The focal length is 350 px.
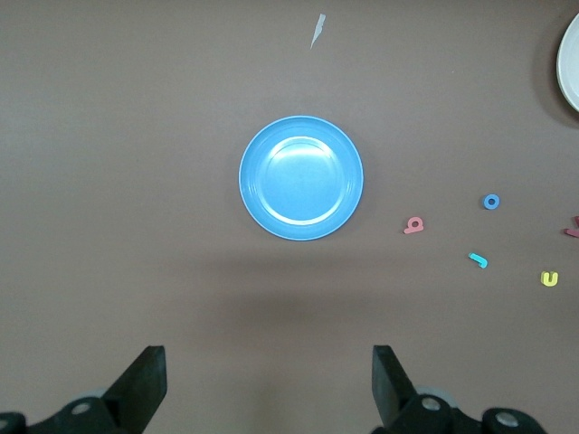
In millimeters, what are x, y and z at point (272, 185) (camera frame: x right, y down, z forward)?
(-32, -58, 577)

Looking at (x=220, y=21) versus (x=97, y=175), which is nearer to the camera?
(x=220, y=21)

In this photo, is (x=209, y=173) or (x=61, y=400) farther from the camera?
(x=61, y=400)

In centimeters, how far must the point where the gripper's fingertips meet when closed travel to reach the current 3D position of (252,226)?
43.5

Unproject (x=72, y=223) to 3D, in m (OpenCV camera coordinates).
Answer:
(-0.378, 0.005, 0.600)

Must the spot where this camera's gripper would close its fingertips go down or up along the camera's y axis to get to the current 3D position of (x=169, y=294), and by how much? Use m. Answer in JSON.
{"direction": "down", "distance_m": 0.066}

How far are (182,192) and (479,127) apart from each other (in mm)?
497

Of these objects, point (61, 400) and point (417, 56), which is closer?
point (417, 56)

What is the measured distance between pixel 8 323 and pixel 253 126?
1.848ft

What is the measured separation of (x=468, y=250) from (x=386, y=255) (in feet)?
0.449

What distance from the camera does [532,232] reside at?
580 mm

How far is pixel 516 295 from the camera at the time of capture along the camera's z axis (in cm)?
59.4

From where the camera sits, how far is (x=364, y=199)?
0.582m

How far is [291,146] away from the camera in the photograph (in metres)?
0.569

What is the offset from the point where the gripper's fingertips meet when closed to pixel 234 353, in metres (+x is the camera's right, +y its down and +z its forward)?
(-0.092, 0.172, 0.456)

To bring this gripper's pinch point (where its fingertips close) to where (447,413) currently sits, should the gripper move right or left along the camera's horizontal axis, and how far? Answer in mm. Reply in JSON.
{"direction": "right", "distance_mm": 55}

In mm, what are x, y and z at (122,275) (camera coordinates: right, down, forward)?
(-296, 95, 609)

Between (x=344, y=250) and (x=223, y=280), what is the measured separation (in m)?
0.213

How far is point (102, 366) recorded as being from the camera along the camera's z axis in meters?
0.630

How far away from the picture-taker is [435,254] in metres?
0.590

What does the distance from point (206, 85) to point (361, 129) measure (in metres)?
0.260

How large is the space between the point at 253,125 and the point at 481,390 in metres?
0.607

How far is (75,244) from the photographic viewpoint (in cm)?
60.4

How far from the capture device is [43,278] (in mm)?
613

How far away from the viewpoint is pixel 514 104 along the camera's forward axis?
1.822ft
